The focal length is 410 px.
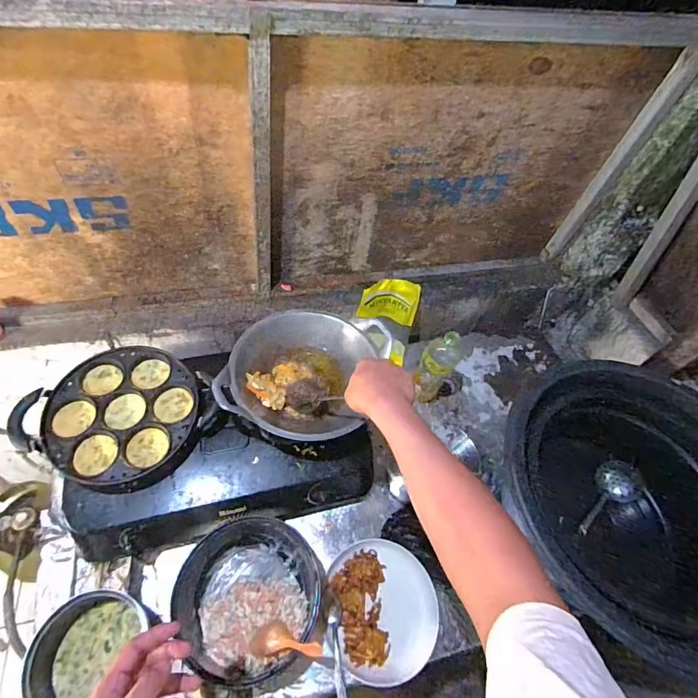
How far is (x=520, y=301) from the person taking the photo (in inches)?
48.24

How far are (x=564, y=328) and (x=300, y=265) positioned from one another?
0.856 m

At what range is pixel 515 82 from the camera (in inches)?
29.12

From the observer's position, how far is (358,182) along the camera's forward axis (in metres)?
0.833

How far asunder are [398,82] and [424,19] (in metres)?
0.107

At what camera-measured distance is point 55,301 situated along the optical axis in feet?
2.914

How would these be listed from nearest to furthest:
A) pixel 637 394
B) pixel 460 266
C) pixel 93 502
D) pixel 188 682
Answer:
1. pixel 188 682
2. pixel 93 502
3. pixel 637 394
4. pixel 460 266

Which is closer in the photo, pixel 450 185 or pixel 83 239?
pixel 83 239

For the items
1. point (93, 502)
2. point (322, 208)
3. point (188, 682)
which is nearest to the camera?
point (188, 682)

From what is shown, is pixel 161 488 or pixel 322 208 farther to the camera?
pixel 322 208

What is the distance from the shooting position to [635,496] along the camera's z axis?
97.9 centimetres

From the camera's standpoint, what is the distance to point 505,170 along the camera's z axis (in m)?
0.911

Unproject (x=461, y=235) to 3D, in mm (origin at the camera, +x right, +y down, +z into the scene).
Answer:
(285, -294, 1053)

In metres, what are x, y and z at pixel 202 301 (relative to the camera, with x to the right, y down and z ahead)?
(-0.361, -0.119, 0.975)

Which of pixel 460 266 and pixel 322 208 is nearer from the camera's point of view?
pixel 322 208

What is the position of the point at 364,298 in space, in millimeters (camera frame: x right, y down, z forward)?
(37, -134, 1049)

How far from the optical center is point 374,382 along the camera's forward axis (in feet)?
1.774

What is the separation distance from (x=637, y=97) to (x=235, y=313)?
98.2 cm

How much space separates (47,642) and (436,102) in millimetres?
1131

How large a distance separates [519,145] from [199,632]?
1.138 meters

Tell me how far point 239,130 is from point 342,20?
0.785 feet

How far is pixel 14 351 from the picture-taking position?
2.887 feet

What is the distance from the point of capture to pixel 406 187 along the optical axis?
875 mm
